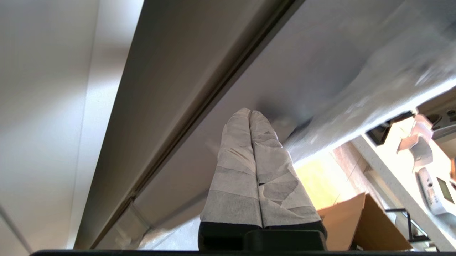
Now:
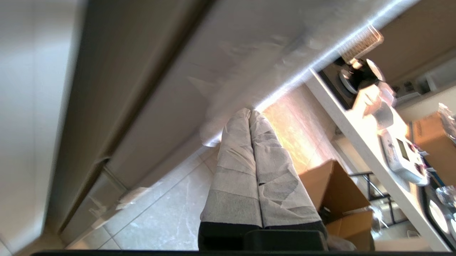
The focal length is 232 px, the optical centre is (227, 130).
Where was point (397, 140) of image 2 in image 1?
[438, 179]
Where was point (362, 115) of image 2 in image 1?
[396, 149]
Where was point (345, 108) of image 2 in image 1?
[376, 143]
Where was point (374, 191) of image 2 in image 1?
[416, 231]
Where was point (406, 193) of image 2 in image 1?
[451, 240]
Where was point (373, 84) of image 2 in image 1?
[408, 117]
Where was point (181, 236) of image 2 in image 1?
out of view
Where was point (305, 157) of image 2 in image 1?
[334, 188]
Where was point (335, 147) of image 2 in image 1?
[368, 179]
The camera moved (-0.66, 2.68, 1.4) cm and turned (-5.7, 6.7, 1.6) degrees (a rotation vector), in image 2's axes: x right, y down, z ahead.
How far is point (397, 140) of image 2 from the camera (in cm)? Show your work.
In image 1: (438, 179)
Lens distortion: small
Without the rotation = (438, 179) rotated by (5.7, -6.7, -1.6) degrees = (391, 147)
Disparity in y = 147 − 140 = 7 px, too small to triangulate
Depth ≈ 72.7 cm
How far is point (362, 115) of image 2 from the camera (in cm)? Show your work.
In image 1: (396, 149)
Lens distortion: small
Without the rotation = (396, 149) rotated by (5.7, -6.7, -1.6) degrees = (357, 121)
Disparity in y = 121 − 115 = 6 px, too small to triangulate
Depth ≈ 76.5 cm
